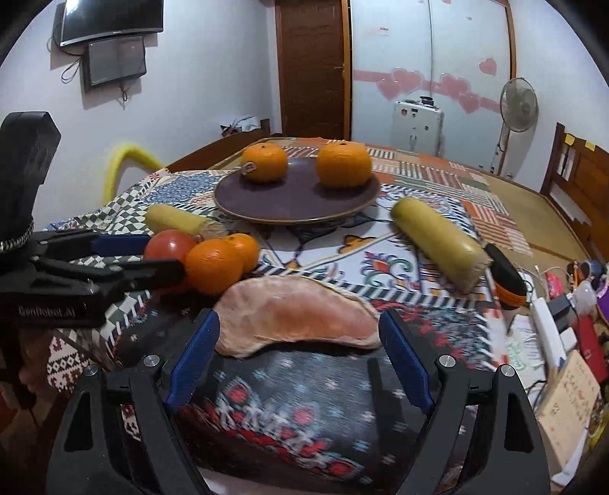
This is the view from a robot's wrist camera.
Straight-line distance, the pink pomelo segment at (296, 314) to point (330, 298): 2.2 cm.
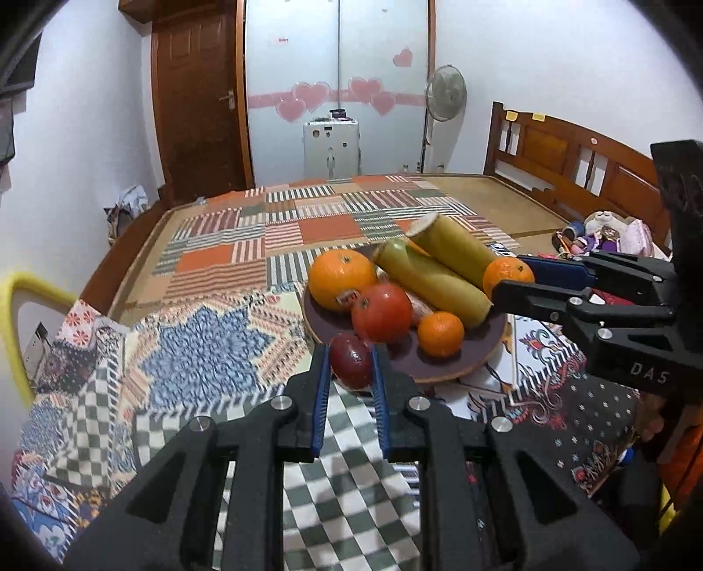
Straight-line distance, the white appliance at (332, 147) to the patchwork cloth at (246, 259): 121.3 cm.
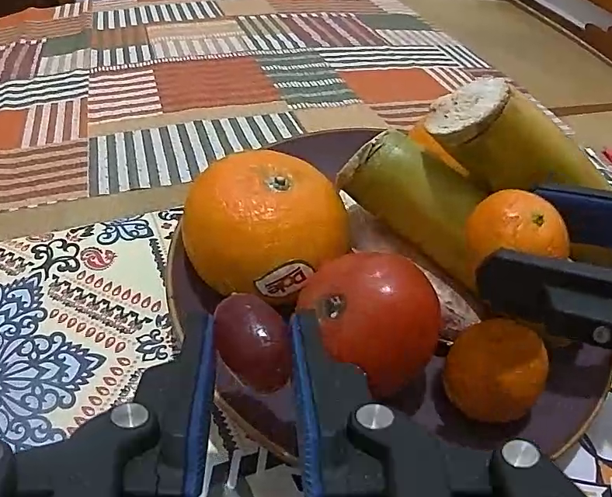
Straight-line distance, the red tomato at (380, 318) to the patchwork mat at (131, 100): 64.1 cm.
